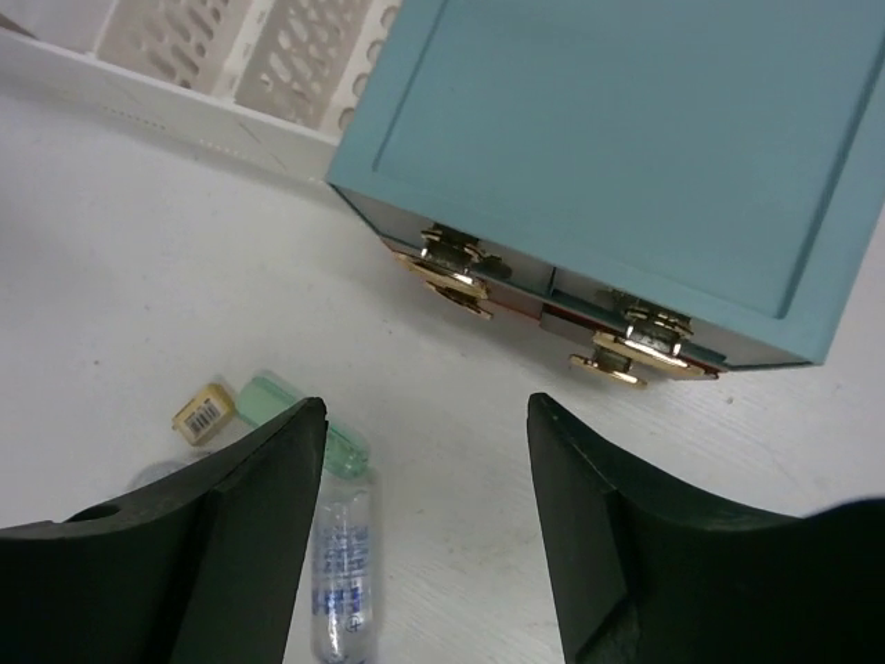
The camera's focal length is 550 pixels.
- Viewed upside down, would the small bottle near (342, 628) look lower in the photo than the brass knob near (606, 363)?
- No
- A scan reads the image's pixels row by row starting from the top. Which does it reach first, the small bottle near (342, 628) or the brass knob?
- The brass knob
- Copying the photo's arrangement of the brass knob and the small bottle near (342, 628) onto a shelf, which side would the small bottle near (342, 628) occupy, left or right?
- Left
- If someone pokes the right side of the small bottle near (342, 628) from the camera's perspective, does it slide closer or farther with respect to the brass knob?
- Farther
